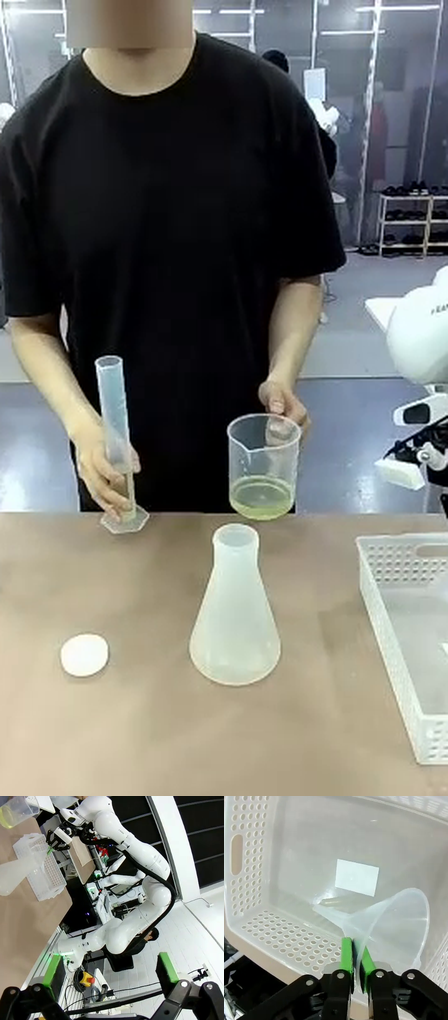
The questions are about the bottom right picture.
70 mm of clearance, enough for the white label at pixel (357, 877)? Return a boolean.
True

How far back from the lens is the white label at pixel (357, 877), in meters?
It's roughly 0.225 m from the lens.

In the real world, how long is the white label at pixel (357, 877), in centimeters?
Around 5.0 cm long.

